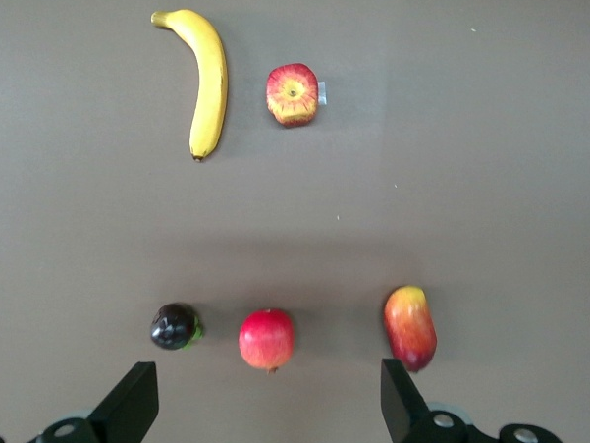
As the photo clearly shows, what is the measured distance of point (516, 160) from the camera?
1.672 ft

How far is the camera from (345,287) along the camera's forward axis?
1.786 feet

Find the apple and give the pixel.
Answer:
(293, 93)

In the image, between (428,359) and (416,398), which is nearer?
(416,398)

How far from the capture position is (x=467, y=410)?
1.871ft

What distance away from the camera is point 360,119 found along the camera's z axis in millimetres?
507

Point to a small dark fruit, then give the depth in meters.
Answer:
[175,325], 0.507 meters

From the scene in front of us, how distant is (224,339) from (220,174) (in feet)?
0.797

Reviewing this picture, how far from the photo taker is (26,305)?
0.563 m

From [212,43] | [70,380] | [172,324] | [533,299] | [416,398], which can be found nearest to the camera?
[416,398]

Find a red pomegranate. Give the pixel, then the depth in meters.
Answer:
(266, 339), 0.496 meters

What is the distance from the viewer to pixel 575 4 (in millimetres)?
478

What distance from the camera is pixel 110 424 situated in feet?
0.373

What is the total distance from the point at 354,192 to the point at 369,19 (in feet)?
0.730

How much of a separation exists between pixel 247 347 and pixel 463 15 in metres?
0.511

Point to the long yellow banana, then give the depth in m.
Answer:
[209, 83], 0.472 m

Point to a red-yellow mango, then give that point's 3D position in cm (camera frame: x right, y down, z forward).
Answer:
(410, 327), at (15.4, 14.1, 50.2)

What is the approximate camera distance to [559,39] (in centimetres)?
48.5

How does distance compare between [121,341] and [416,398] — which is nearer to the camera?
[416,398]

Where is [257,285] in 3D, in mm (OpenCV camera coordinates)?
(-54, 92, 548)

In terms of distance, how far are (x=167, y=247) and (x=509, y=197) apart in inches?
18.99

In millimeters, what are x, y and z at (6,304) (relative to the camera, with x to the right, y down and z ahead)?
(-432, 124, 564)
